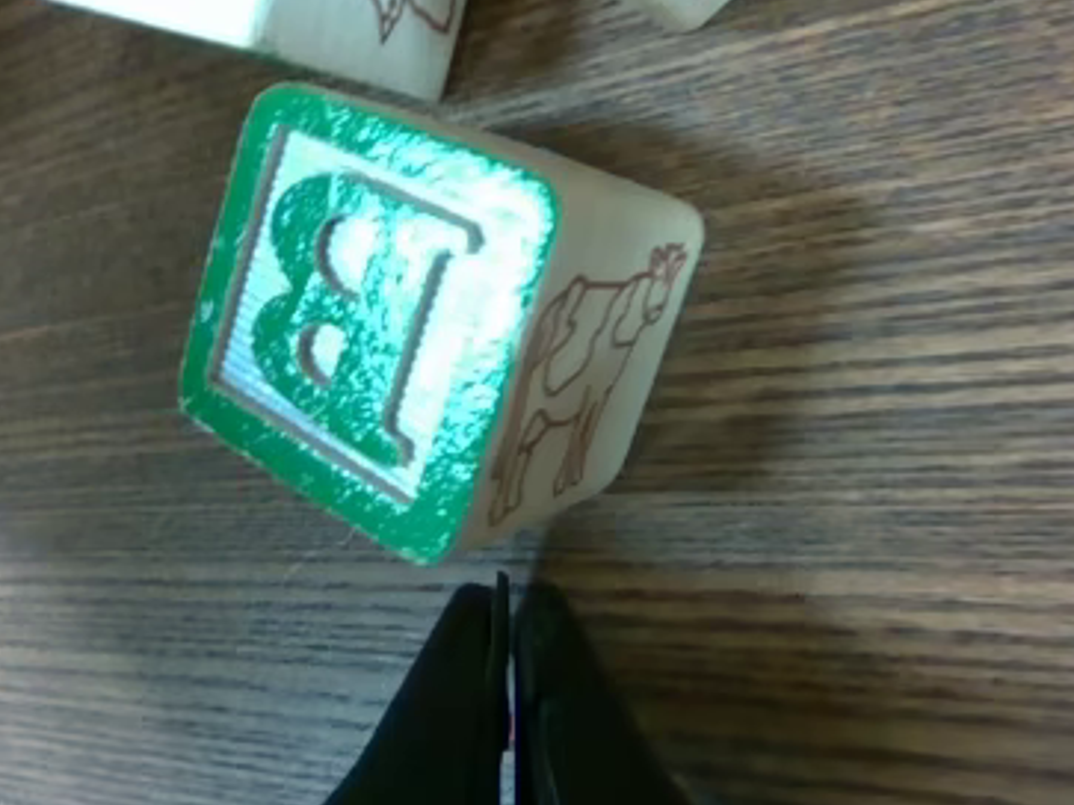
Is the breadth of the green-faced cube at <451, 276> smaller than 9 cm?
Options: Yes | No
Yes
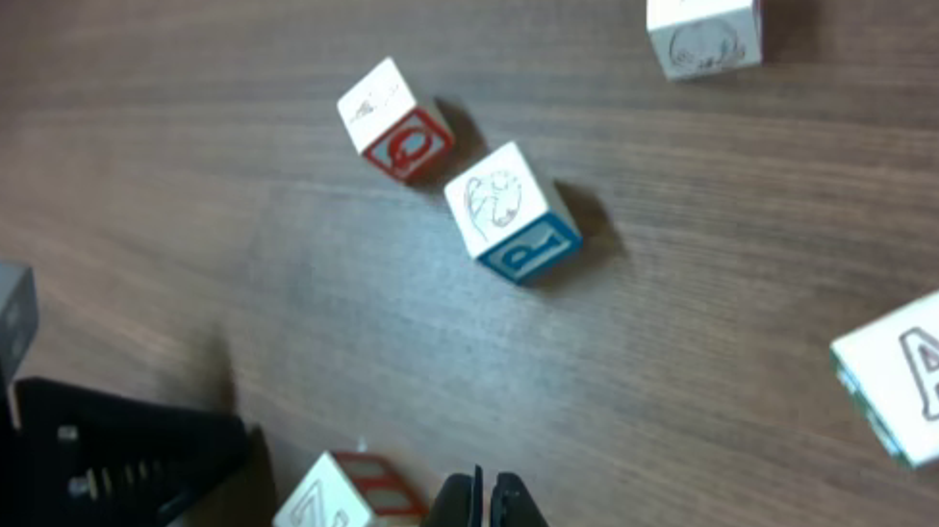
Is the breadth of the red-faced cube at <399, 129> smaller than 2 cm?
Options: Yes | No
No
